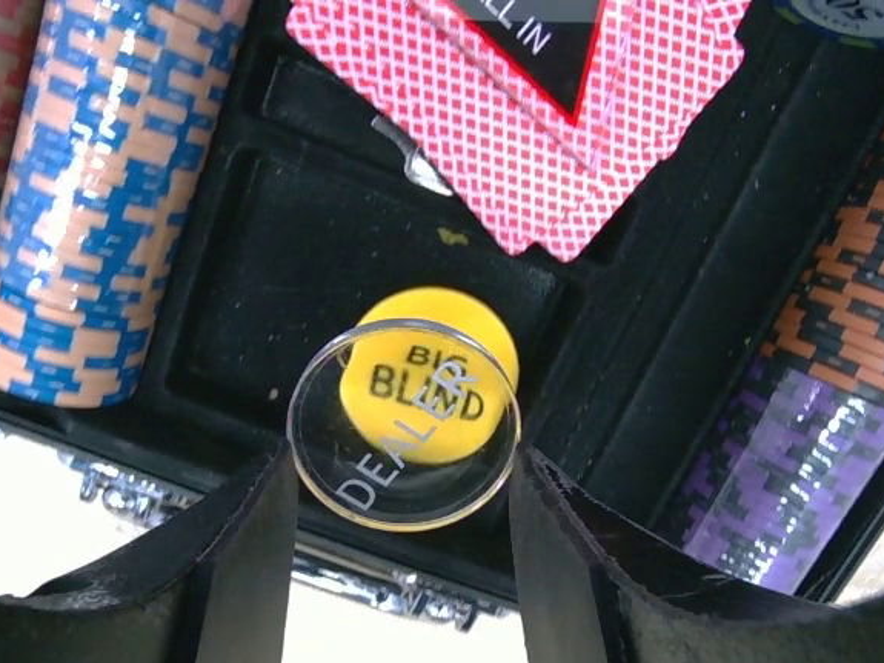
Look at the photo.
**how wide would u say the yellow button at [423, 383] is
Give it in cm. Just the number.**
3.9

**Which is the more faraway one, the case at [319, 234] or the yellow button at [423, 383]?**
case

